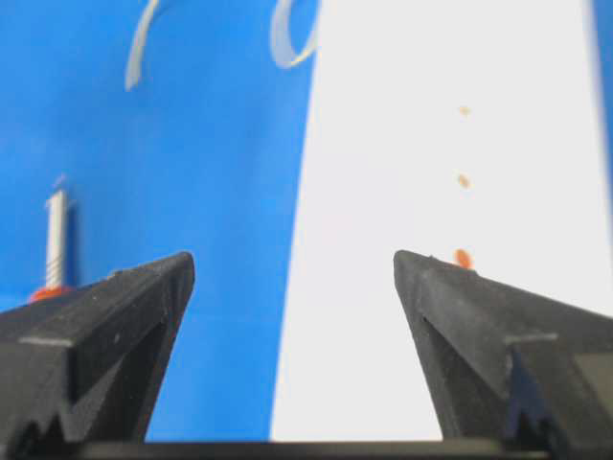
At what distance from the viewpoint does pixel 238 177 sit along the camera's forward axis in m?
0.434

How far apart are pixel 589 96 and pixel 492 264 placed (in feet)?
0.568

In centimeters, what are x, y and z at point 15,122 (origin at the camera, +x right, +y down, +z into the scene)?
(-20.5, -8.3, 44.5)

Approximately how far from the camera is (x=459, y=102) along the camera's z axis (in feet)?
1.528

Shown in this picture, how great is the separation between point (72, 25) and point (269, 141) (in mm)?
187

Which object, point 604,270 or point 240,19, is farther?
point 240,19

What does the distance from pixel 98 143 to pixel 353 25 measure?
22.1cm

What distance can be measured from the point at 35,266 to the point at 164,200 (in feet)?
0.302

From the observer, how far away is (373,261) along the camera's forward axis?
1.344 ft

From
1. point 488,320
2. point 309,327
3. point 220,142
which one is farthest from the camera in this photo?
point 220,142

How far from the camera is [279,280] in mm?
402

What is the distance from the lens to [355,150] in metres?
0.448

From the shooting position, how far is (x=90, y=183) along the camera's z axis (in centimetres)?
42.6

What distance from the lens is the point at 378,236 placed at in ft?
1.372

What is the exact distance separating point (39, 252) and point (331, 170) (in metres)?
0.203

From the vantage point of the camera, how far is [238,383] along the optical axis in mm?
371

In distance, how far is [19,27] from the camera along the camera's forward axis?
48.3 centimetres

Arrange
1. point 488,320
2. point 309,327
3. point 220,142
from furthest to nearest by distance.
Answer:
point 220,142, point 309,327, point 488,320

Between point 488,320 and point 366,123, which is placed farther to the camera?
point 366,123

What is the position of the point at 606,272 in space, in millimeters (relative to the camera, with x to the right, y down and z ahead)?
(203, 22, 414)

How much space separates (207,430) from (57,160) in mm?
215

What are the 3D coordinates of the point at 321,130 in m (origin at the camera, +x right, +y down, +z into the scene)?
(0.014, -0.079, 0.454)

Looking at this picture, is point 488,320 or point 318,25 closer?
point 488,320
